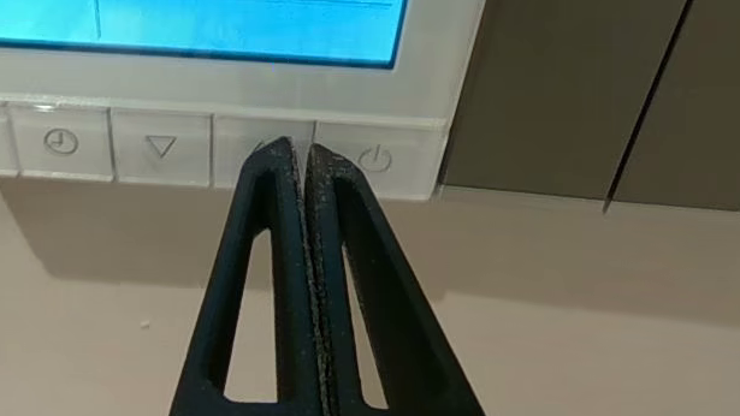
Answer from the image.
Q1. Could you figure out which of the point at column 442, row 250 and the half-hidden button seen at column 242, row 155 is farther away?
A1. The point at column 442, row 250

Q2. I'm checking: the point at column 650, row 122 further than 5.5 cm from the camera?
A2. Yep

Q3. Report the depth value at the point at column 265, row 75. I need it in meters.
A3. Roughly 0.117 m

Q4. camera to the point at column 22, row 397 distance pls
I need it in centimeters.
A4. Roughly 19.8 cm

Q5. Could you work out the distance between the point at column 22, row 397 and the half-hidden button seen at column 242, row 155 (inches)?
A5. Roughly 4.6 in

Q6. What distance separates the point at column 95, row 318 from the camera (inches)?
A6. Roughly 7.0 in

